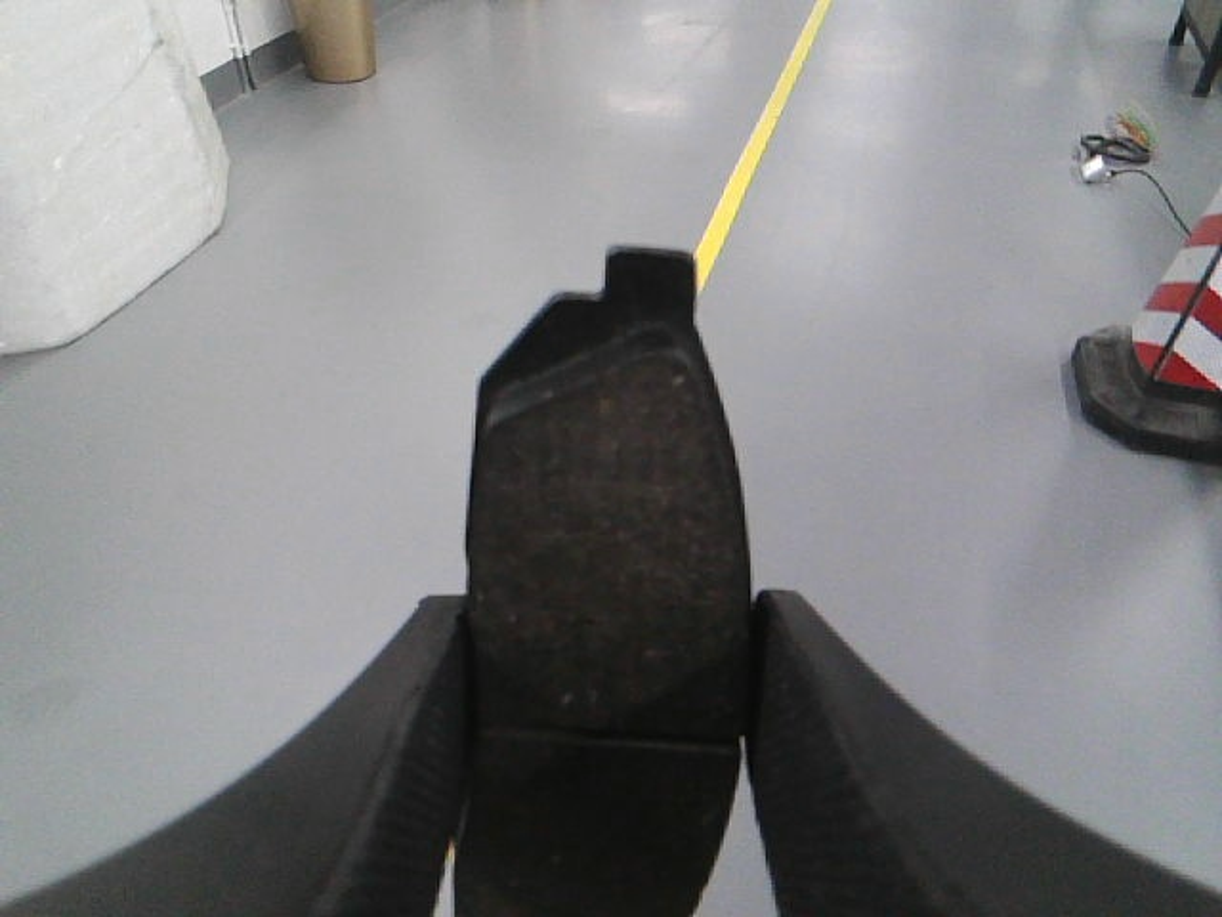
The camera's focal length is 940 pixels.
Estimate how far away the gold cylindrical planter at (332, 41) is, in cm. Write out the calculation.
Real size: about 24.1 cm
Opposite edges: (300, 41), (373, 41)
Size in pixels = 373 - 300 = 73 px
Depth = focal length * real size / size in pixels = 940 * 24.1 / 73 = 310.3 cm
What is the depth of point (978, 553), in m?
1.557
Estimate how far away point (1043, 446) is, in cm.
178.5
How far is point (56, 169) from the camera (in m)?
1.844
